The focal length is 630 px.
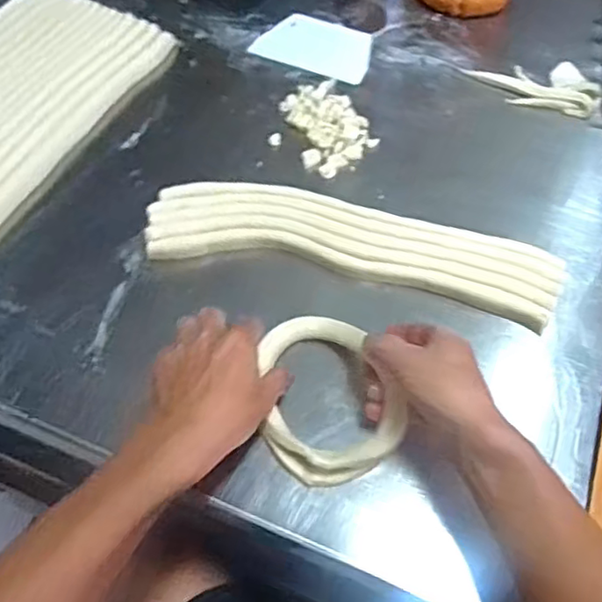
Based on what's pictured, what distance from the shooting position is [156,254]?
2.131ft

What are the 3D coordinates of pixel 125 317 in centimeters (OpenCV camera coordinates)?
(-16.3, 1.7, 61.6)

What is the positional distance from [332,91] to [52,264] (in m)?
0.39

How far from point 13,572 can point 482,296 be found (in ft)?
1.48

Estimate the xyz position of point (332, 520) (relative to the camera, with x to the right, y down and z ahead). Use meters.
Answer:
(0.026, 0.177, 0.493)

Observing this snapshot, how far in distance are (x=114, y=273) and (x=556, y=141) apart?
1.792ft

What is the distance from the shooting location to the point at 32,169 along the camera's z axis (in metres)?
0.74

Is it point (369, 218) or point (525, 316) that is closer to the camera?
point (525, 316)

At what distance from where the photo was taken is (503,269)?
628 mm

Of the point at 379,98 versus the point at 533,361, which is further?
the point at 379,98

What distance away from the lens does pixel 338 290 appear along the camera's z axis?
629 mm

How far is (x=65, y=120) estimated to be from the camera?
0.78 meters

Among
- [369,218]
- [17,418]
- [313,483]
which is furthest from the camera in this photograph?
[369,218]

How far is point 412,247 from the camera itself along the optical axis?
65.3 centimetres

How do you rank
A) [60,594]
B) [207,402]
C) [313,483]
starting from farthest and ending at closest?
1. [313,483]
2. [207,402]
3. [60,594]

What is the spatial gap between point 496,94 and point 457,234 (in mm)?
261

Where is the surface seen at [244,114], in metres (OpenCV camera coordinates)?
(-0.064, -0.222, 0.783)

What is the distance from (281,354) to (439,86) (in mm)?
449

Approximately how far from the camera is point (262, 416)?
0.51 m

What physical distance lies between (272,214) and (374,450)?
0.29 meters

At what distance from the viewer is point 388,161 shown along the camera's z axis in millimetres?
731

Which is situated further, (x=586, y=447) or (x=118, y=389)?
(x=118, y=389)

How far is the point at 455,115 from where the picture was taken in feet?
2.54
